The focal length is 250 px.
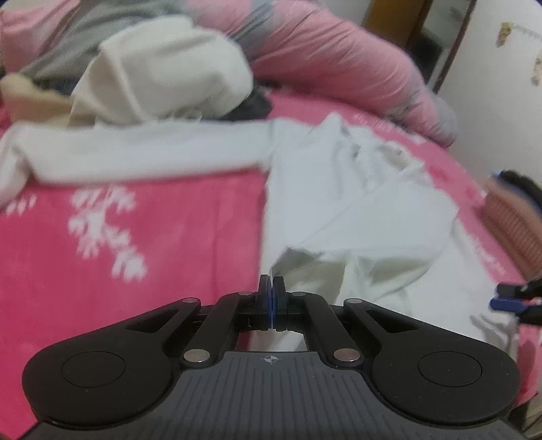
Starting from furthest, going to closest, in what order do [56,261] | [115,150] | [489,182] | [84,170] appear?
[489,182] > [115,150] > [84,170] > [56,261]

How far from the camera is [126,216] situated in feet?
0.66

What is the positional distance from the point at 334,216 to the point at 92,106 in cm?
33.2

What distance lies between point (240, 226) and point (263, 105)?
1.003ft

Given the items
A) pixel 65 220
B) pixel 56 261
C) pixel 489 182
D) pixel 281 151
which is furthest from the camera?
pixel 489 182

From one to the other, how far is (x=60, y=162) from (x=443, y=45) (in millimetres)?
2817

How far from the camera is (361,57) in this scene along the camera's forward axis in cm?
56.6

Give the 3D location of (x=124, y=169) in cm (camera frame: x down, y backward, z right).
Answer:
(-5.7, -23.1, -15.7)

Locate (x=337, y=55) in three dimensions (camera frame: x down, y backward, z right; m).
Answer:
(-0.446, -0.552, 0.169)

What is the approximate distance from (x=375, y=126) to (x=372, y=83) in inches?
5.36

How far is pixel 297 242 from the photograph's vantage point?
23.9 centimetres

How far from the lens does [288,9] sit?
46.1cm

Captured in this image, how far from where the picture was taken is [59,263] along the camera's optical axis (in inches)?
5.58

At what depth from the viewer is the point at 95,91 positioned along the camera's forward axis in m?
0.23

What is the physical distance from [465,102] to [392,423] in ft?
6.87

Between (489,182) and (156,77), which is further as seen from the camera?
(489,182)

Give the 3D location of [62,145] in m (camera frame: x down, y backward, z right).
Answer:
(-0.086, -0.198, -0.232)

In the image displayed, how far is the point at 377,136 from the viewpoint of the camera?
616mm

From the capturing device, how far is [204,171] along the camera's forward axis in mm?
275

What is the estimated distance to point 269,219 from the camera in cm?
24.1

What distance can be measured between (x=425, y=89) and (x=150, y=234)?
3.822 ft

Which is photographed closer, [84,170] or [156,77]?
[84,170]
